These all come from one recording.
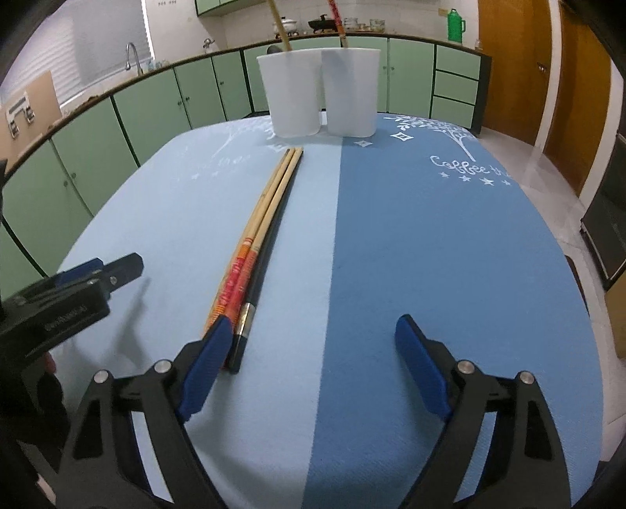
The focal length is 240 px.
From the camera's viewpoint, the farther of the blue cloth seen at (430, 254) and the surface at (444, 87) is the surface at (444, 87).
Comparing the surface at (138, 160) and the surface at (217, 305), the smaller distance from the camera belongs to the surface at (217, 305).
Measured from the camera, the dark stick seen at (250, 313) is 13.3 cm away.
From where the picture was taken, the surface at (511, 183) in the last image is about 20.9 cm away.
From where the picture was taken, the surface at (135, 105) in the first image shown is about 91.4 cm away.
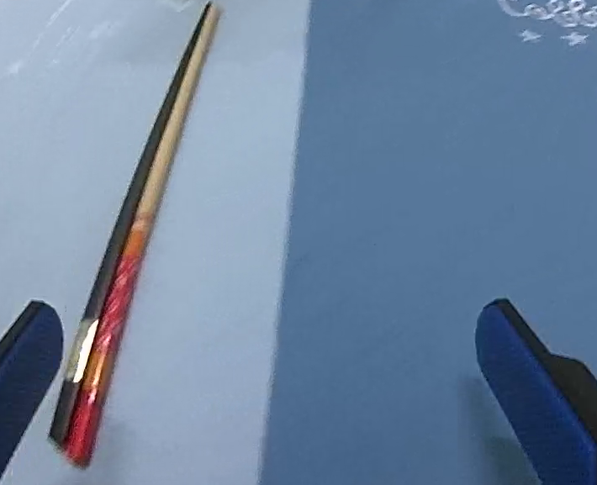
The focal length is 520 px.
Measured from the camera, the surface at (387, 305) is 15.2 cm away.
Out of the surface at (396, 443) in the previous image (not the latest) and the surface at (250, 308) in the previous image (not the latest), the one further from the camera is the surface at (250, 308) in the previous image (not the latest).
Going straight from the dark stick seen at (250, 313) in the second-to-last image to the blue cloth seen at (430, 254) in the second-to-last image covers 12.4 cm.
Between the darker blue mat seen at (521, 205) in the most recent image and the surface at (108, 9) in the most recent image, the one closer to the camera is the darker blue mat seen at (521, 205) in the most recent image.
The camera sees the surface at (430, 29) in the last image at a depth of 23.4 cm.
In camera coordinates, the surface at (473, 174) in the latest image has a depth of 17.7 cm.
